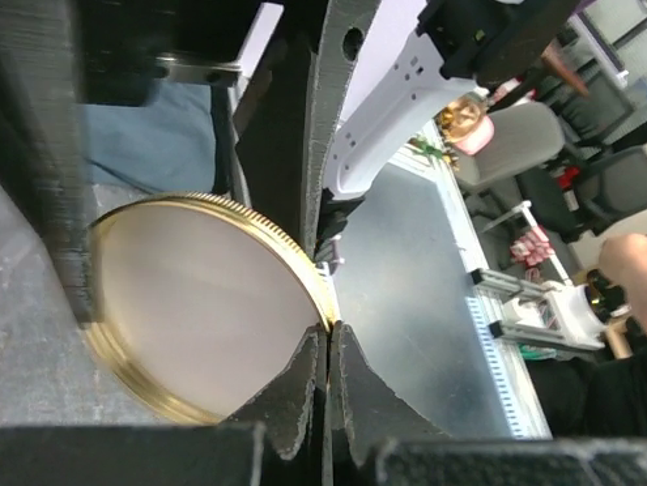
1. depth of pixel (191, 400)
roughly 17.9 cm
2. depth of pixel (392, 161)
roughly 102.4 cm
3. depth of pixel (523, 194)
roughly 288.0 cm
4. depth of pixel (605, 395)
roughly 103.7 cm
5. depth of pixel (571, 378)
roughly 106.9 cm
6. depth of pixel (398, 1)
roughly 79.4 cm
